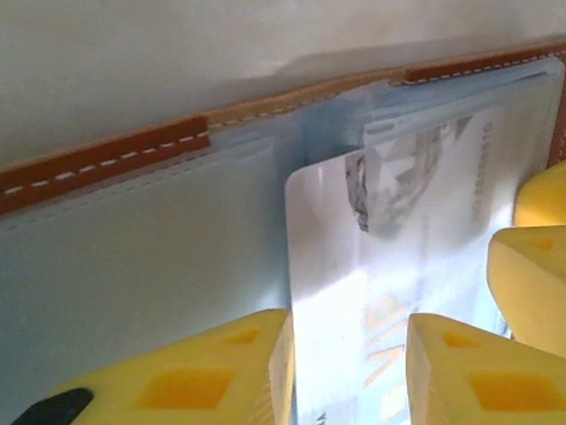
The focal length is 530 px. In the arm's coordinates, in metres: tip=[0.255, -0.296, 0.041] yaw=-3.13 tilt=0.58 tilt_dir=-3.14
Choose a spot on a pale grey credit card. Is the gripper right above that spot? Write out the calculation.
Pale grey credit card: at (369, 247)
Spot straight below the gripper: (318, 298)
Gap right in the picture: about 0.012 m
Gap up in the picture: about 0.007 m
Picture right, in the arm's axes = (cos(yaw), sin(yaw)) = (cos(-3.13), sin(-3.13)) = (-1.000, -0.012)
Picture up, in the arm's axes = (-sin(yaw), cos(yaw)) = (0.012, -1.000)
Move = gap right * picture right + gap up * picture up = 0.012 * (-1.000, -0.012) + 0.007 * (0.012, -1.000) = (-0.012, -0.007) m
New position = tip + move = (0.255, -0.296) + (-0.012, -0.007) = (0.243, -0.303) m
Distance to move = sqrt((-0.012)^2 + (-0.007)^2) = 0.014 m
Lined up (within 0.02 m)? 0.014 < 0.02, so yes
